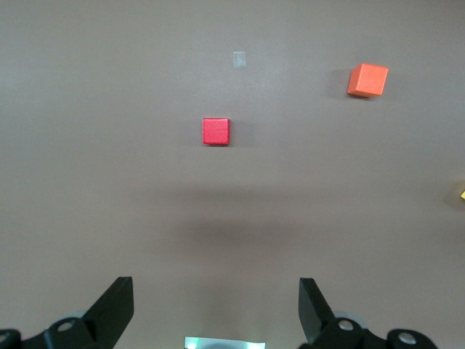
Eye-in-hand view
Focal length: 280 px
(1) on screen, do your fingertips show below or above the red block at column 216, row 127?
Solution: Below
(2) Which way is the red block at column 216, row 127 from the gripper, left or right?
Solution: Left
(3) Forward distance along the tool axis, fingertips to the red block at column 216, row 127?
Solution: ~38.3 cm
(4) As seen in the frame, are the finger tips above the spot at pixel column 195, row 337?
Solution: Yes
